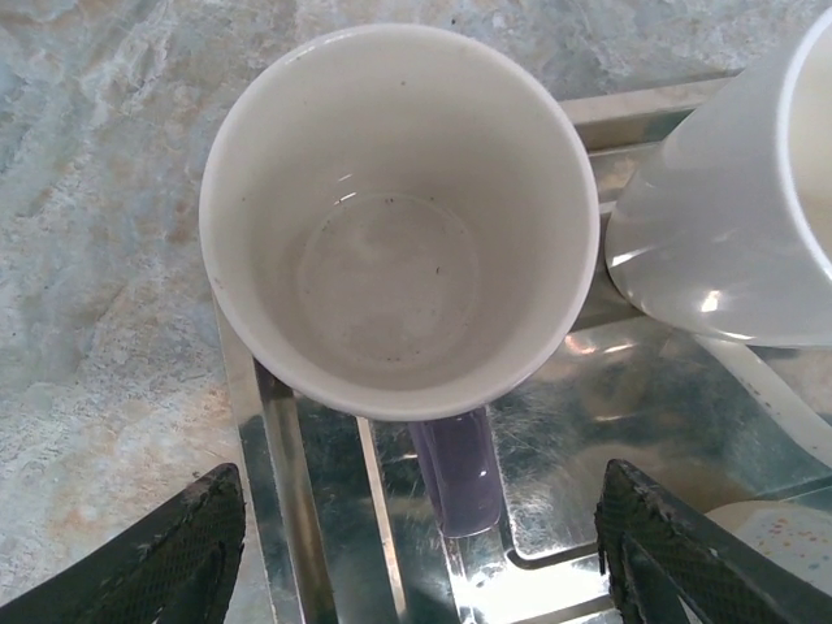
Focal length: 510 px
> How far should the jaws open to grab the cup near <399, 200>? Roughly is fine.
Close to 85 mm.
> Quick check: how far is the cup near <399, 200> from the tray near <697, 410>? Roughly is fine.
Looks like 146 mm.
